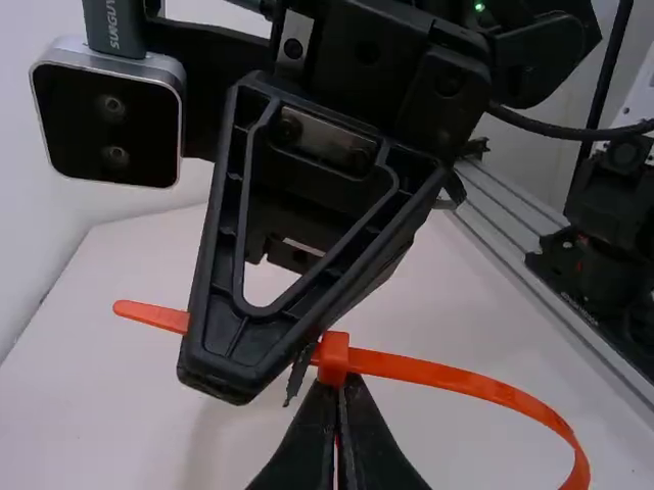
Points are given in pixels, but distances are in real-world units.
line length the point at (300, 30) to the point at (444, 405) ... 0.360 m.
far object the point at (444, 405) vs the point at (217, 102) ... The point at (444, 405).
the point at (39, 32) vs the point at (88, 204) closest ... The point at (39, 32).
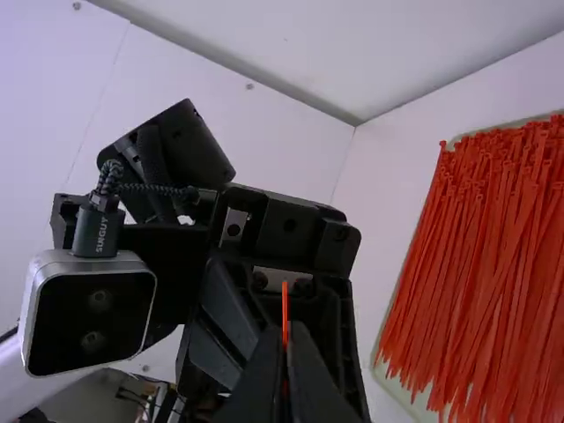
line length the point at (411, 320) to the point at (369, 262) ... 0.179 m.
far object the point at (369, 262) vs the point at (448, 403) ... The point at (369, 262).
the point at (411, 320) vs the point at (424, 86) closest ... The point at (411, 320).
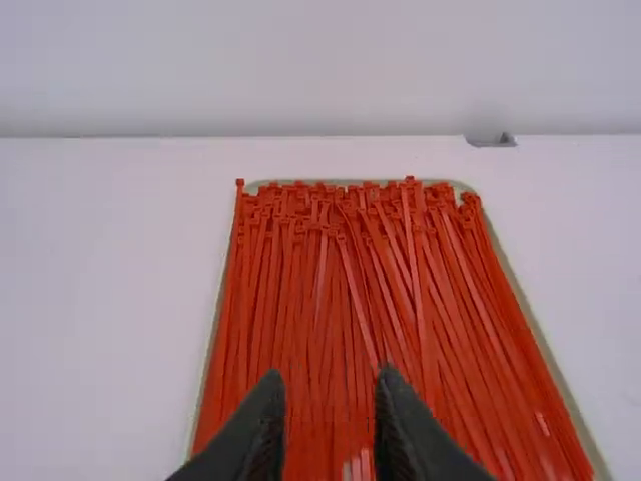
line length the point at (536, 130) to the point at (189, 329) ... 0.539 m.
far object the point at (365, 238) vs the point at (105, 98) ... The point at (105, 98).
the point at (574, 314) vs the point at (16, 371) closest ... The point at (16, 371).
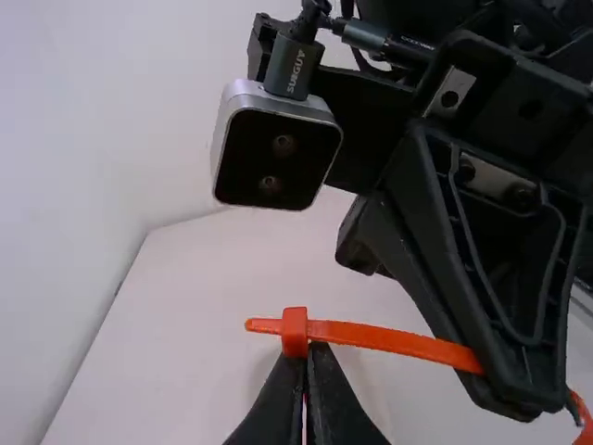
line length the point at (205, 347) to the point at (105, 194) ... 0.457 m.
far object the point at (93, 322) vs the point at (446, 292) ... The point at (93, 322).
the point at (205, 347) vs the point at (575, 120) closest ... The point at (575, 120).
